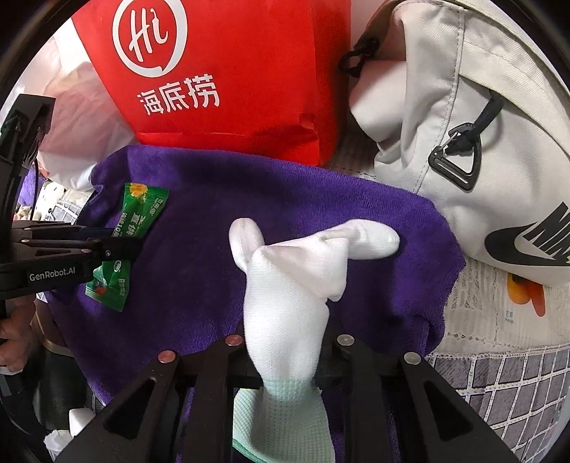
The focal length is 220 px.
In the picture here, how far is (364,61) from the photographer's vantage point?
0.406ft

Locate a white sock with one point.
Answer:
[289,303]

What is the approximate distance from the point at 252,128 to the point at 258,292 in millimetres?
116

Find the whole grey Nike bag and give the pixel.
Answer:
[481, 125]

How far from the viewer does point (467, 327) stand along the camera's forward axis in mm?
115

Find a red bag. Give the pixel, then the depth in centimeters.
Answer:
[228,71], 10.1 centimeters

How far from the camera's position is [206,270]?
14.9 cm

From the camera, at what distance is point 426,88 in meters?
0.085

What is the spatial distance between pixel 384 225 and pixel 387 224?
0.013m

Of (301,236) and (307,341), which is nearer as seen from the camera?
(307,341)

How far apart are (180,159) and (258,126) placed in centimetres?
8.9

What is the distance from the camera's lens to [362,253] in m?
0.112

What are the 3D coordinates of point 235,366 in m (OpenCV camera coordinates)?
(-0.020, 0.045, 0.069)

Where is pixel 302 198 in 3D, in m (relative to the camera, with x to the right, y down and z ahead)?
(0.009, -0.031, 0.153)

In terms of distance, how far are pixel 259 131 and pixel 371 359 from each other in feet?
0.492

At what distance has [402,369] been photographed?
0.060 m

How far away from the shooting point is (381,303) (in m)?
0.119

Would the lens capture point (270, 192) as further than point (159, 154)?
No

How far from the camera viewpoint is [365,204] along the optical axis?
135 millimetres

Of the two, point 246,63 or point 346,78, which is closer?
point 246,63
